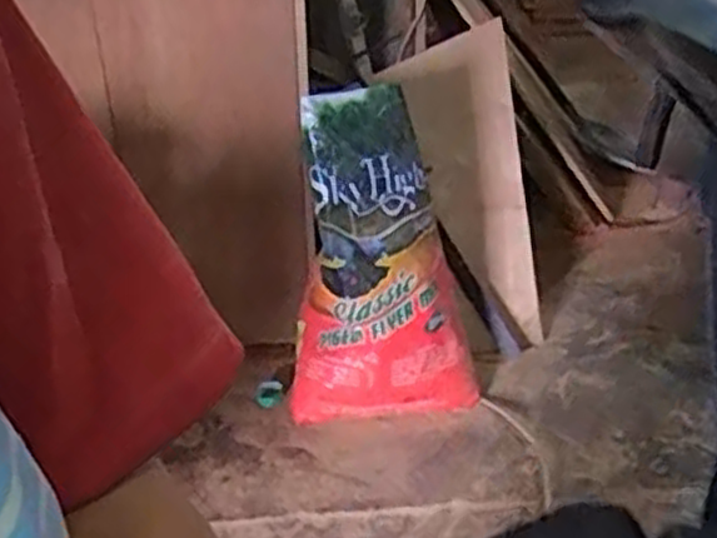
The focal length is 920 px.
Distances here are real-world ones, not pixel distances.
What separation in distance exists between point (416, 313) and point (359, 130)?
37.3 centimetres

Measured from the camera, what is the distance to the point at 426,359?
1.842 meters

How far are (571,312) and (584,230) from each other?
25.1 cm

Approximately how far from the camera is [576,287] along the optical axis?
235.4cm

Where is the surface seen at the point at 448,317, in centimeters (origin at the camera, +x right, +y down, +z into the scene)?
(18.3, 9.8, 187.0)

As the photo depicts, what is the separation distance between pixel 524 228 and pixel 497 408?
0.448 metres

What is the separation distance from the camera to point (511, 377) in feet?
6.694

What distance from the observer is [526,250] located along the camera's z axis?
2.155 m

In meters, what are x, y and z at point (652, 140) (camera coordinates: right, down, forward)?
(0.823, -0.359, 2.569)

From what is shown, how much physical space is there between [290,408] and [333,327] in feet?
0.721

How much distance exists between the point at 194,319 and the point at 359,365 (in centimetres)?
144.9

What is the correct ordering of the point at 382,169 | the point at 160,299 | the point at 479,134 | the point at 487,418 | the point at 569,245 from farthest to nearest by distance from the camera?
the point at 569,245 → the point at 479,134 → the point at 487,418 → the point at 382,169 → the point at 160,299

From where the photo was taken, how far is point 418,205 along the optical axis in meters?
1.787

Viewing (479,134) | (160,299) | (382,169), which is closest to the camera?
(160,299)

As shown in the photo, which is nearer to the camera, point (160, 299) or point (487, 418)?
point (160, 299)

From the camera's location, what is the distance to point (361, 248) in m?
1.764

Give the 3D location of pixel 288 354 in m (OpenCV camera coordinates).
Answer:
(-0.157, 0.192, 2.066)

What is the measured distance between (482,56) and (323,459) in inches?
40.25

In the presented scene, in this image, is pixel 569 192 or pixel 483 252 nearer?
pixel 483 252

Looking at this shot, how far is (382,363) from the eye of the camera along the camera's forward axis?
1823mm

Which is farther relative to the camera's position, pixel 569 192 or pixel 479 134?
pixel 569 192

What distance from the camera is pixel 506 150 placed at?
2.146m

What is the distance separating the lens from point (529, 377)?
2.044 m
